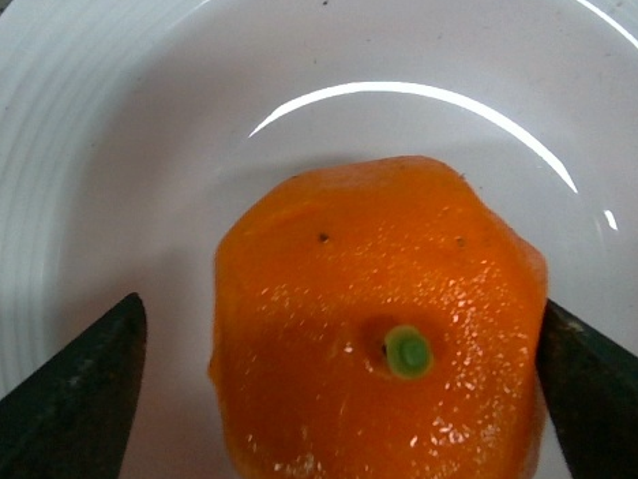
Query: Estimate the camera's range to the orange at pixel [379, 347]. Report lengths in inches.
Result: 3.5 inches
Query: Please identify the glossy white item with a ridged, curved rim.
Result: It is a plate or shallow dish.
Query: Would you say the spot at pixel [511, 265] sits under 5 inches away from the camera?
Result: yep
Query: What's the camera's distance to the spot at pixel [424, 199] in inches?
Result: 3.8 inches
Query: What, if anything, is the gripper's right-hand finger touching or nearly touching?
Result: A rounded orange object
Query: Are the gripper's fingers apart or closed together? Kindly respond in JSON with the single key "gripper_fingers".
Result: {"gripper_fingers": "apart"}
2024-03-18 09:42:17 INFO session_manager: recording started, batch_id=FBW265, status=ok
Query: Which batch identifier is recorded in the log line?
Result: The recorded batch identifier is FBW265.
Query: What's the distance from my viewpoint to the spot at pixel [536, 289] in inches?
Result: 3.8 inches
